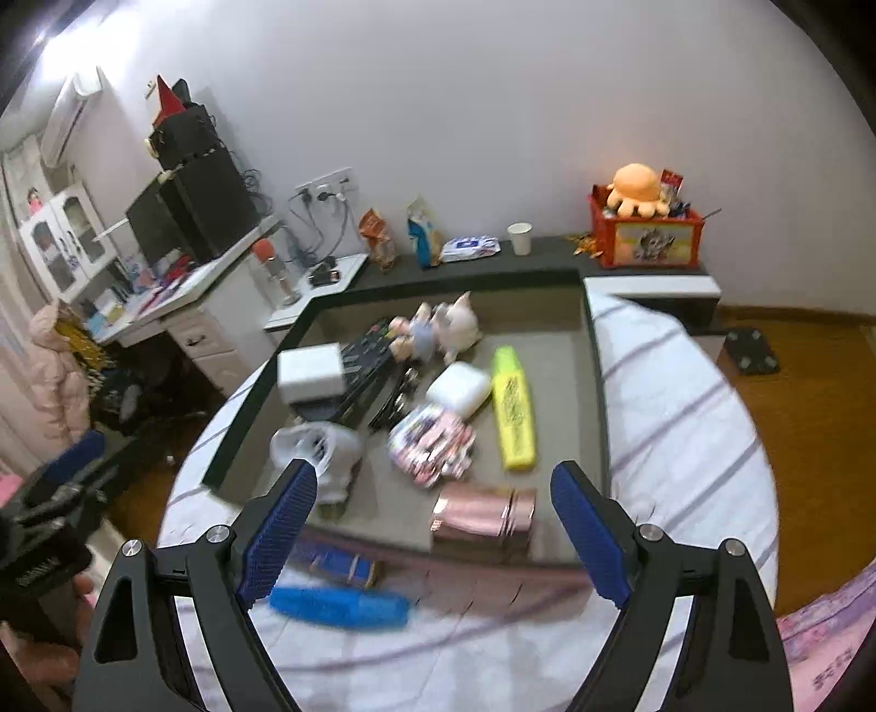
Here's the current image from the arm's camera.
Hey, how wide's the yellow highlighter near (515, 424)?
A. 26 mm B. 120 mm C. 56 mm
A.

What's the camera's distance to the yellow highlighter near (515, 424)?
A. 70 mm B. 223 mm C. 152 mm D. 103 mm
B.

